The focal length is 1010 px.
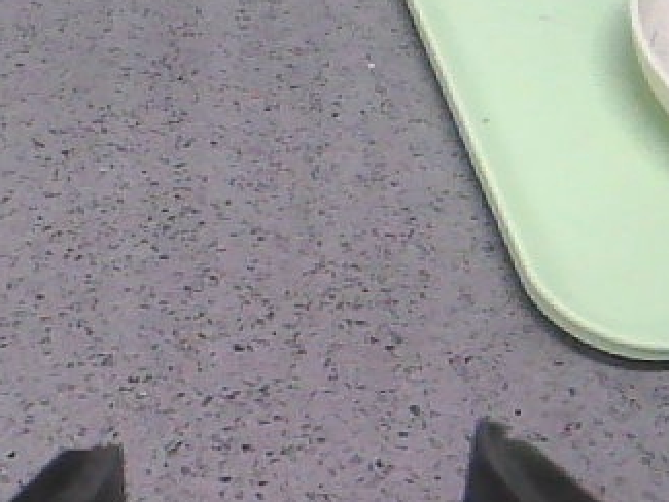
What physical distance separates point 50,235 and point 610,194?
0.615ft

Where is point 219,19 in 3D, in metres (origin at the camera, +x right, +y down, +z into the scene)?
(-0.046, -0.092, 0.404)

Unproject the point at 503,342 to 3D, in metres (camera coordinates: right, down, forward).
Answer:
(0.050, 0.027, 0.302)

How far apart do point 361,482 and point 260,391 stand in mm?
39

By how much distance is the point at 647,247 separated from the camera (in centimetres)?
33.4

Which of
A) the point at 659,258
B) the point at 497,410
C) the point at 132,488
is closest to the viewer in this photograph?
the point at 132,488

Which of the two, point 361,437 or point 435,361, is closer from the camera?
point 361,437

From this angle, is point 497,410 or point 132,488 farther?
point 497,410

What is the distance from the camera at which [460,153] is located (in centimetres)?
36.1

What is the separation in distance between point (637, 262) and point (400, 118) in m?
0.099

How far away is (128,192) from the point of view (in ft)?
1.079

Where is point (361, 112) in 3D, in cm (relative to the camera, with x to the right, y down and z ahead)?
(1.0, -5.1, 37.2)

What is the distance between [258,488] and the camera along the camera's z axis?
0.258 metres

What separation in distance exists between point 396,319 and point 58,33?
0.182 meters

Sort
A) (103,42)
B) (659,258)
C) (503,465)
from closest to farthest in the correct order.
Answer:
(503,465) < (659,258) < (103,42)

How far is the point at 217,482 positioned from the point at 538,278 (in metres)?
0.114

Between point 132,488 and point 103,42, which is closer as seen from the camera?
point 132,488

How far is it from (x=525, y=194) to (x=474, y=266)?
40mm

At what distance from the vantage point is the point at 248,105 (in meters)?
0.367

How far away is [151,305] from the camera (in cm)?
29.7

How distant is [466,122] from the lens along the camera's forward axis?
0.354 m

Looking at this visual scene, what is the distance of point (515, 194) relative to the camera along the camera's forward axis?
1.132 feet

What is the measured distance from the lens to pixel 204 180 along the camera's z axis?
1.105 ft
